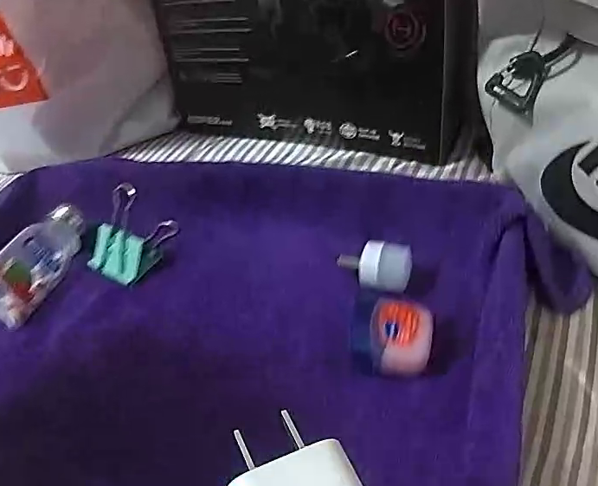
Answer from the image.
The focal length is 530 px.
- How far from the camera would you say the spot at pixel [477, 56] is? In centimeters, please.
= 32.5
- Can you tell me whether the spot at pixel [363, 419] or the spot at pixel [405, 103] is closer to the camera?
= spot at pixel [363, 419]
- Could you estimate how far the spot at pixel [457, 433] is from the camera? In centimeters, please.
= 19.8
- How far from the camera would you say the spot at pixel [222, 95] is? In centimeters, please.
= 39.5
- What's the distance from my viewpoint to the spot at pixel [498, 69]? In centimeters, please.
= 29.5
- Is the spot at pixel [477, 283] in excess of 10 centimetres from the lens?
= Yes
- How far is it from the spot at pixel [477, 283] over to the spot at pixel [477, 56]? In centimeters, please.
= 16.7
